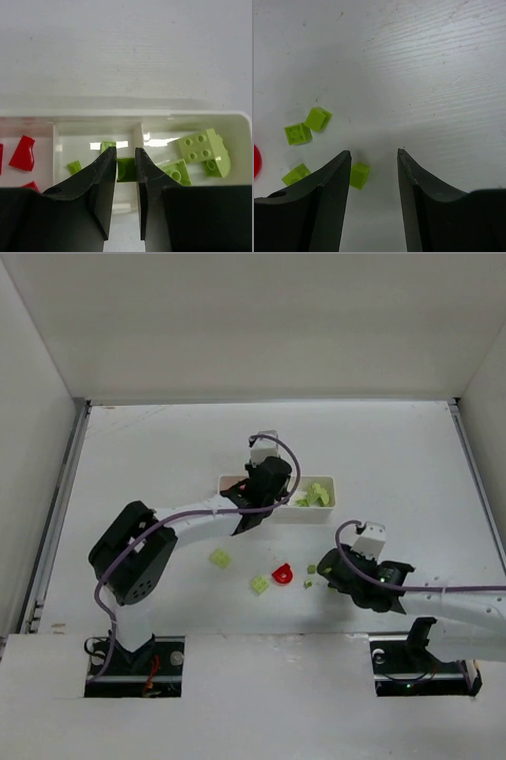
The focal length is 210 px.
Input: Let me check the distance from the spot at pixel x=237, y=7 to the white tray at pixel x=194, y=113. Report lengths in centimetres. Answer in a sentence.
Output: I'd say 24.5 cm.
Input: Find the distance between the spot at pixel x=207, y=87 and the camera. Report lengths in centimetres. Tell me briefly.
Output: Maybe 29.0 cm.
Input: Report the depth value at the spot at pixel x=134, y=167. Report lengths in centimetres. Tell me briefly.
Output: 14.0 cm from the camera.
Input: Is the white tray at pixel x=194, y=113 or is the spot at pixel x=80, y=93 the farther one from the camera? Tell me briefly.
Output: Looks like the spot at pixel x=80, y=93.
